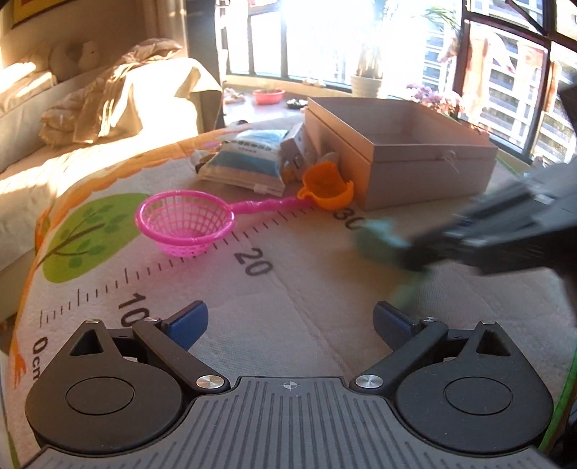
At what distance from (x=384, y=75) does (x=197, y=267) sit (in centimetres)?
213.0

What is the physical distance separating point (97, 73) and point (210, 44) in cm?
61.5

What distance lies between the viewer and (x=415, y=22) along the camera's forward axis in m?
1.445

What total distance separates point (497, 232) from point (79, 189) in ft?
1.546

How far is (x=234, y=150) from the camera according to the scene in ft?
0.884

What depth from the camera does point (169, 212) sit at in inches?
8.68

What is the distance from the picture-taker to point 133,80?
0.624m

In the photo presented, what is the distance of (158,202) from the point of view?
213mm

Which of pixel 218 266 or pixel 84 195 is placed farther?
pixel 84 195

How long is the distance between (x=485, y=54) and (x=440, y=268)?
7.018 feet

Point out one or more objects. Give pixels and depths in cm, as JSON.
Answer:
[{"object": "cardboard box", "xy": [426, 170], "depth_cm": 24.1}, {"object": "blue-and-white packet", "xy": [249, 159], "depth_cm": 26.3}, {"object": "toy", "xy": [379, 242], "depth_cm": 22.3}, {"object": "pink strainer", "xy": [186, 224], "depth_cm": 22.7}, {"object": "orange cup", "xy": [328, 188], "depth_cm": 25.5}]

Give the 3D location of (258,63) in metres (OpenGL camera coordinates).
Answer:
(-0.406, 2.316, -3.028)

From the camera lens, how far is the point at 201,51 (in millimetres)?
1099

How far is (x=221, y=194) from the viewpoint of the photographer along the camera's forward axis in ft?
0.923

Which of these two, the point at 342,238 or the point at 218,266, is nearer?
the point at 218,266

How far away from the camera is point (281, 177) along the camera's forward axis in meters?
0.260

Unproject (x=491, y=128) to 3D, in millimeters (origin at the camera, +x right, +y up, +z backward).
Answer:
(1568, 843, -1522)

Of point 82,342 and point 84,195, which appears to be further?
point 84,195
